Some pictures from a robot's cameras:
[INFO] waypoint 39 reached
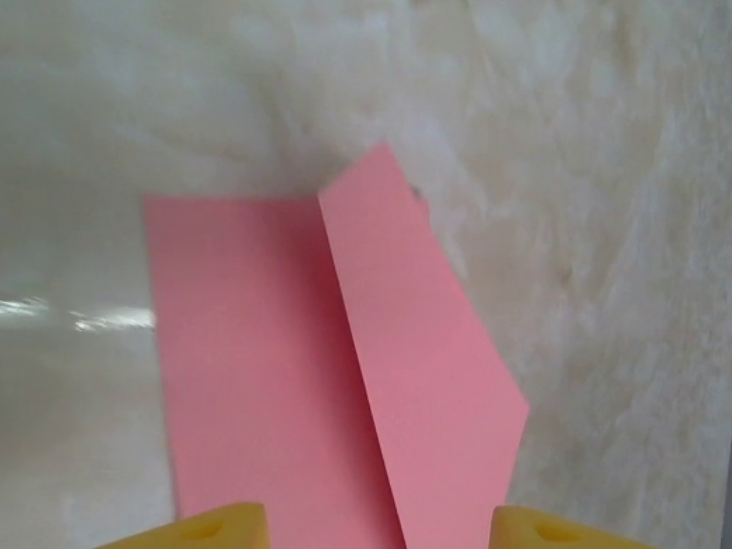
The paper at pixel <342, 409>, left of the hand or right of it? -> left
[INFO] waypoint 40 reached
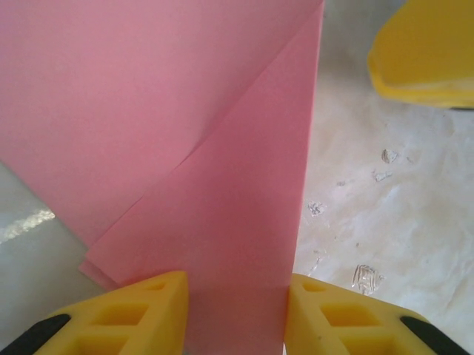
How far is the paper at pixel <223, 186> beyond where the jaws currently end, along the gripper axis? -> 1.6 cm
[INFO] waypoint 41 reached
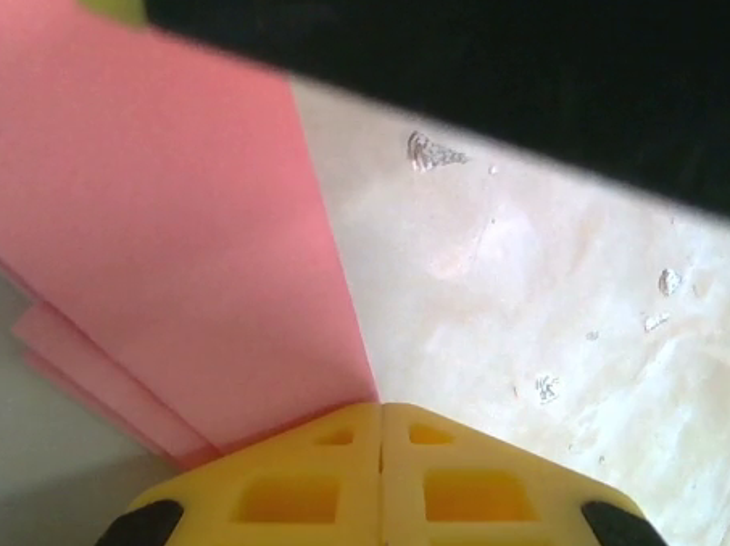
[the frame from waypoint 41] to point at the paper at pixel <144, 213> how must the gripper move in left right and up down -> 2.7 cm to the left / 3.9 cm up
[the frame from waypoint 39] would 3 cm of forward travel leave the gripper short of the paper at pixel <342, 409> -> yes
